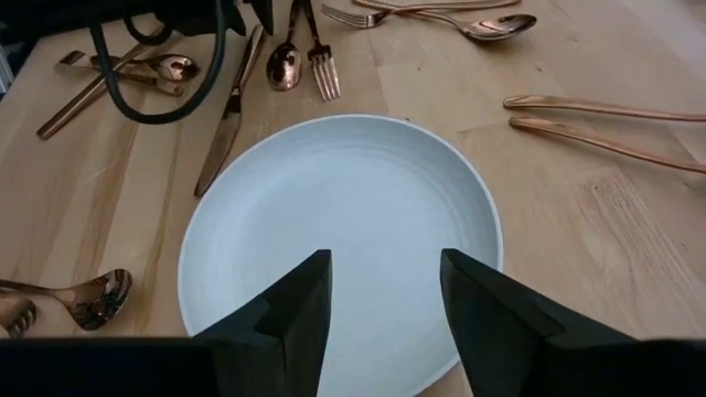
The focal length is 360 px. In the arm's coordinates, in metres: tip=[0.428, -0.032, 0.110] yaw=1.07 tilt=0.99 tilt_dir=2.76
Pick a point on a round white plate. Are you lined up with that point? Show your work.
Round white plate: pixel (354, 186)
Going straight down, the gripper lands at: (409, 346)
Error right in the image: about -0.029 m
Error up in the image: about 0.109 m
Image right, in the arm's axes = (cos(yaw), sin(yaw)) = (cos(1.07), sin(1.07)) = (0.480, 0.877)
Image up, in the arm's axes = (-sin(yaw), cos(yaw)) = (-0.877, 0.480)
Move = error right * image right + error up * image up = -0.029 * (0.480, 0.877) + 0.109 * (-0.877, 0.480) = (-0.110, 0.027) m
Target = tip + move = (0.428, -0.032) + (-0.110, 0.027) = (0.318, -0.005) m
Distance to move = sqrt((-0.110)^2 + 0.027^2) = 0.113 m
Lined up (within 0.02 m)? 0.113 >= 0.02, so no
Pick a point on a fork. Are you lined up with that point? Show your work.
Fork: pixel (320, 54)
Going straight down, the gripper lands at: (409, 346)
Error right in the image: about -0.058 m
Error up in the image: about 0.259 m
Image right, in the arm's axes = (cos(yaw), sin(yaw)) = (cos(1.07), sin(1.07)) = (0.480, 0.877)
Image up, in the arm's axes = (-sin(yaw), cos(yaw)) = (-0.877, 0.480)
Move = error right * image right + error up * image up = -0.058 * (0.480, 0.877) + 0.259 * (-0.877, 0.480) = (-0.255, 0.073) m
Target = tip + move = (0.428, -0.032) + (-0.255, 0.073) = (0.173, 0.041) m
Distance to move = sqrt((-0.255)^2 + 0.073^2) = 0.265 m
Lined up (within 0.02 m)? 0.265 >= 0.02, so no
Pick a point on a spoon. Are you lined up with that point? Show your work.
Spoon: pixel (92, 301)
Going straight down, the gripper lands at: (409, 346)
Error right in the image: about -0.210 m
Error up in the image: about 0.036 m
Image right, in the arm's axes = (cos(yaw), sin(yaw)) = (cos(1.07), sin(1.07)) = (0.480, 0.877)
Image up, in the arm's axes = (-sin(yaw), cos(yaw)) = (-0.877, 0.480)
Move = error right * image right + error up * image up = -0.210 * (0.480, 0.877) + 0.036 * (-0.877, 0.480) = (-0.132, -0.167) m
Target = tip + move = (0.428, -0.032) + (-0.132, -0.167) = (0.296, -0.199) m
Distance to move = sqrt((-0.132)^2 + (-0.167)^2) = 0.213 m
Lined up (within 0.02 m)? 0.213 >= 0.02, so no
